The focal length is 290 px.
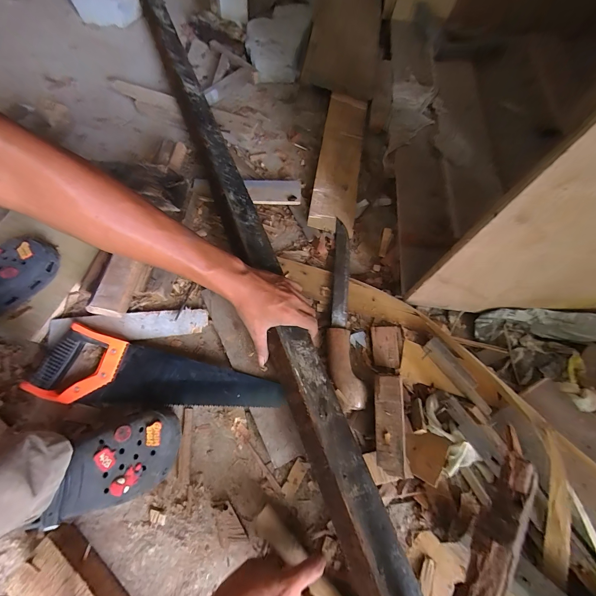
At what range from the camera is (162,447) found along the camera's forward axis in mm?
408

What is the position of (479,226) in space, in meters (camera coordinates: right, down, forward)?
(0.205, -0.082, 0.330)

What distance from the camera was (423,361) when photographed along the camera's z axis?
497mm

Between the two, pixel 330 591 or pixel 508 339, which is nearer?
pixel 330 591

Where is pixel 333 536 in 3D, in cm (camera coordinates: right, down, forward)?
(4.8, 33.3, 41.3)

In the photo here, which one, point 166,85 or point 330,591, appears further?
point 166,85

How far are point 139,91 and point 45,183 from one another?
0.66 meters

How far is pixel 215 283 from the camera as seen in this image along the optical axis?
14.09 inches

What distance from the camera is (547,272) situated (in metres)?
0.39

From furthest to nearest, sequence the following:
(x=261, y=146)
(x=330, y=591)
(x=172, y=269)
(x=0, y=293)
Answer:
(x=261, y=146), (x=0, y=293), (x=330, y=591), (x=172, y=269)

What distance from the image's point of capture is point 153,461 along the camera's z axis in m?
0.40

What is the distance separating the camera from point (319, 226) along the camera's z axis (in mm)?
594

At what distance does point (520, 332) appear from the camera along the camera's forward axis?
1.731 feet

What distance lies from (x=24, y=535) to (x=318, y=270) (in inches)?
23.37

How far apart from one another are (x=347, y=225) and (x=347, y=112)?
33.0 centimetres

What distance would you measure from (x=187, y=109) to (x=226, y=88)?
194 millimetres

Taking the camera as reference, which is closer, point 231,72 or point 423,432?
point 423,432

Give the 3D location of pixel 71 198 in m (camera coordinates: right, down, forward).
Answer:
(-0.206, -0.091, 0.253)

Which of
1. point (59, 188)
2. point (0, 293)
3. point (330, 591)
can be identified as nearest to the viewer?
point (59, 188)

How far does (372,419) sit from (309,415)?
15.8 cm

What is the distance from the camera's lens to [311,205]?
0.61 metres

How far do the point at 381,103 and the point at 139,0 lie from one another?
821mm

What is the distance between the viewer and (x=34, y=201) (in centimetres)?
24.7
